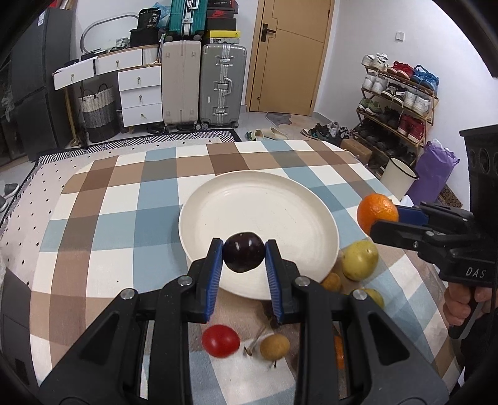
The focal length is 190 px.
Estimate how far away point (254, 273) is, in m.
0.20
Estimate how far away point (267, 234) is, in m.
0.25
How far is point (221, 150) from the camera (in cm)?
40.0
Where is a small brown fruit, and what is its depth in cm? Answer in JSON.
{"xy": [275, 346], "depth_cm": 12.5}
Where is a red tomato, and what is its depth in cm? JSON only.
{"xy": [220, 340], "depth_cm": 12.3}
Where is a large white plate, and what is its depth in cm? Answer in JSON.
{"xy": [265, 204], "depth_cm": 28.6}
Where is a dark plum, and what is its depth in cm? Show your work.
Position in the image: (242, 249)
Endpoints: (236, 233), (250, 269)
Size in the image = sqrt((250 - 236)**2 + (269 - 233)**2) = 39 px
True size ~ 2.5 cm
Distance = focal length * true size / size in the image = 190 * 2.5 / 39 = 12.2 cm
